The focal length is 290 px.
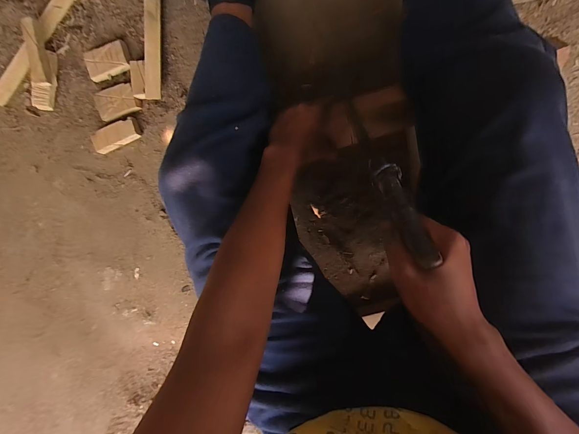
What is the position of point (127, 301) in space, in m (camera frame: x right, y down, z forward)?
(-0.374, 0.196, 0.671)

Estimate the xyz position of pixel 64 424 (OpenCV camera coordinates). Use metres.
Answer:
(-0.599, 0.553, 0.773)

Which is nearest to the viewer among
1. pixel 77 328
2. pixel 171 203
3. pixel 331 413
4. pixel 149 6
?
pixel 331 413

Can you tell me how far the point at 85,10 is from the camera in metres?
0.62

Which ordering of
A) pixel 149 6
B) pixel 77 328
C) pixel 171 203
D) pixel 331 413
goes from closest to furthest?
pixel 331 413, pixel 171 203, pixel 149 6, pixel 77 328

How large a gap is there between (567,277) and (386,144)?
35.1 centimetres

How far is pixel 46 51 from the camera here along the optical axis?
0.61m

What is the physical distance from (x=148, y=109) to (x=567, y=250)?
71.2cm

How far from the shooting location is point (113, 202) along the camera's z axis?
64.6cm

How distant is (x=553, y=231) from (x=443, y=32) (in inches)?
9.57

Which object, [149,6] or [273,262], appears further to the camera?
[149,6]

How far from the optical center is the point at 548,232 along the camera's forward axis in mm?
278

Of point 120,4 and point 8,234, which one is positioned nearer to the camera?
point 120,4

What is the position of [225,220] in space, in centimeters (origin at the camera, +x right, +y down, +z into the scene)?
(-7.4, 0.4, 33.6)

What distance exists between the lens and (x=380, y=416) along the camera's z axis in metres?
0.26

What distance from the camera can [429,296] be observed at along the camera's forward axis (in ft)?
0.79

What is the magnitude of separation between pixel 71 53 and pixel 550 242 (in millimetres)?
900

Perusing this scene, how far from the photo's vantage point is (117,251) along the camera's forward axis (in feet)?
2.22

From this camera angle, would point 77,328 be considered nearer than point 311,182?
No

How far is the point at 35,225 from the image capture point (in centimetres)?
70.6

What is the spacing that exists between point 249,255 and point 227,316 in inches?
2.42

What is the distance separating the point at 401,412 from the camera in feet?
0.88

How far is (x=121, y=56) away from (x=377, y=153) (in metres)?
0.56
